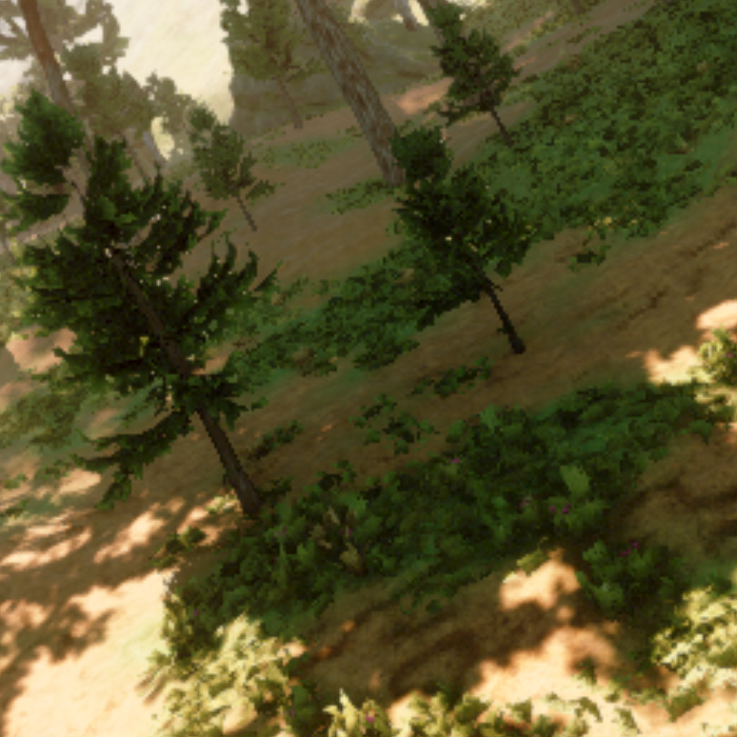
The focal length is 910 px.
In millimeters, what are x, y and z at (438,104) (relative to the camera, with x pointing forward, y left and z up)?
(27910, -2195, 8368)

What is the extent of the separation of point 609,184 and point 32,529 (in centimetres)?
1233

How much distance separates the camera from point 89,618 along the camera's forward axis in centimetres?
1257

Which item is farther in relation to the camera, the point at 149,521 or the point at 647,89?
the point at 647,89

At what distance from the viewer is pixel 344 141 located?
2879 centimetres

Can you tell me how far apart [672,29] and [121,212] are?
48.9ft

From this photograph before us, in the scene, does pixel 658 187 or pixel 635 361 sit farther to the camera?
pixel 658 187

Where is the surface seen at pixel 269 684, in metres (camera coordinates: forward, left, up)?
(9.82, 1.02, -2.94)

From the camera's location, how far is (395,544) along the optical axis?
10.7 meters

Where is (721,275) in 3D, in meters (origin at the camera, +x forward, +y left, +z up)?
(12.86, -4.74, 1.38)

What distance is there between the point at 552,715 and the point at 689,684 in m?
1.04

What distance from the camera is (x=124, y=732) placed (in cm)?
1031

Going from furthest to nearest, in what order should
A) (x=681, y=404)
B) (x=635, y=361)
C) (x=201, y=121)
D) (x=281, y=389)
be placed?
1. (x=201, y=121)
2. (x=281, y=389)
3. (x=635, y=361)
4. (x=681, y=404)

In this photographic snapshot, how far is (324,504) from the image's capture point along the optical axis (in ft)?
41.3

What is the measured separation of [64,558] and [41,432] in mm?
6643

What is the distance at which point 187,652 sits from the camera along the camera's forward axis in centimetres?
1097

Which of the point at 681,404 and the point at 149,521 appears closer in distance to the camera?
the point at 681,404

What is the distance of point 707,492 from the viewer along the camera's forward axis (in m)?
9.07

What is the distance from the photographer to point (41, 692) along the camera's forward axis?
11.5 meters

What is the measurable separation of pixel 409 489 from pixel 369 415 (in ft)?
8.84

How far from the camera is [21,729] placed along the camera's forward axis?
11107mm

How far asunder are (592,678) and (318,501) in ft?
17.0

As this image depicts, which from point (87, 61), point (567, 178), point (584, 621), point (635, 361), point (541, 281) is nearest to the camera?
point (584, 621)
